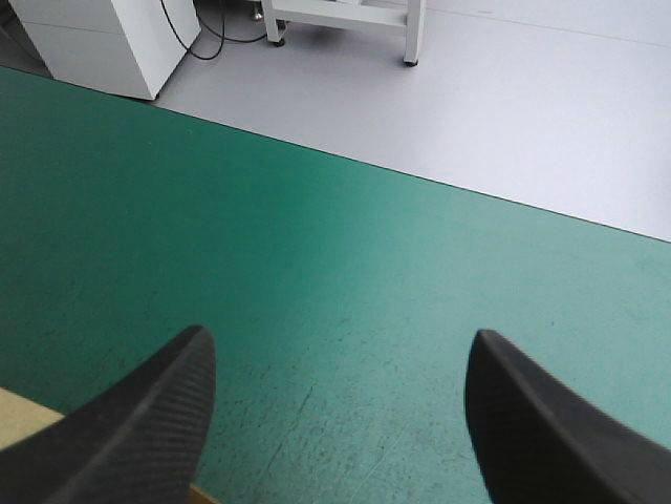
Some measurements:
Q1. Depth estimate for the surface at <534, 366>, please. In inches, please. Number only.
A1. 4.0

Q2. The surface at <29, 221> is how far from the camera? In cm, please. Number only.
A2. 62.0

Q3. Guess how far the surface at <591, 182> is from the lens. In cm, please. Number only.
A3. 136.1

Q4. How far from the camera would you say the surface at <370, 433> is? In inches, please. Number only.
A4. 18.1

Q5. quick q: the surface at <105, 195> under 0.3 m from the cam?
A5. No

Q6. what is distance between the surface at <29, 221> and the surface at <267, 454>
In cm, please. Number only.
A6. 40.2

